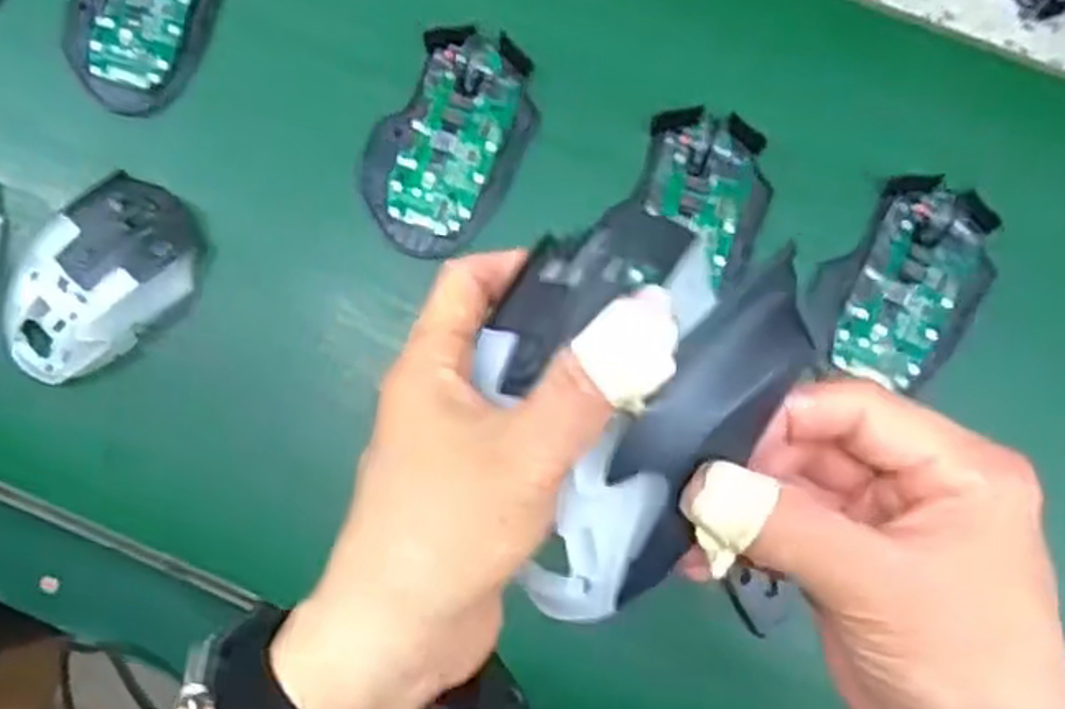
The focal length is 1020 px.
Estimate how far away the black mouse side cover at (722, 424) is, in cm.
26.9
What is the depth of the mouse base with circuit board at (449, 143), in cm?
52.5
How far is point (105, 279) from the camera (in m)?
0.507
